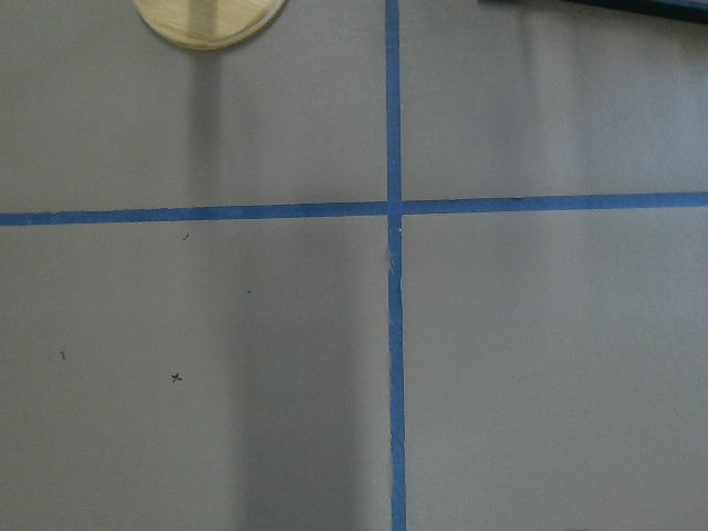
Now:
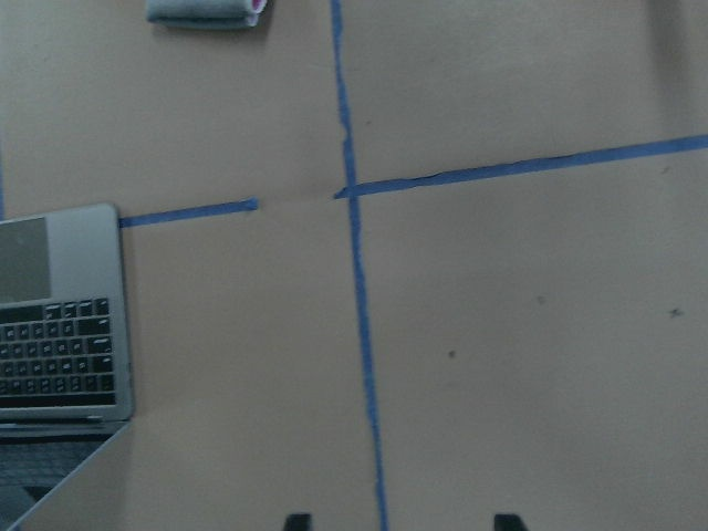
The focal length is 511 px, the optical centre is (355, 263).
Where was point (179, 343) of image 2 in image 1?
out of view
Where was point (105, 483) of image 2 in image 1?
out of view
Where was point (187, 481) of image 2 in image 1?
out of view
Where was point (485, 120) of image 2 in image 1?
[36, 166]
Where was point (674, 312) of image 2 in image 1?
[177, 376]
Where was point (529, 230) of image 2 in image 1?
[62, 283]
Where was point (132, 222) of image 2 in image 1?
out of view
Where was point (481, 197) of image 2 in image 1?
[24, 244]
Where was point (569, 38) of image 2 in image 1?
[120, 95]
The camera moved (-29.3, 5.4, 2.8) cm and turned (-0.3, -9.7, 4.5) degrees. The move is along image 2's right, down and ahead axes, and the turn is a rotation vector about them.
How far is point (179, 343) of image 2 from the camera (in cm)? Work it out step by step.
In image 1: out of view, so can't triangulate
Depth by eye ≈ 48.5 cm
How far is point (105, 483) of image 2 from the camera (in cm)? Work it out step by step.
In image 1: out of view, so can't triangulate
Depth by eye ≈ 50.1 cm
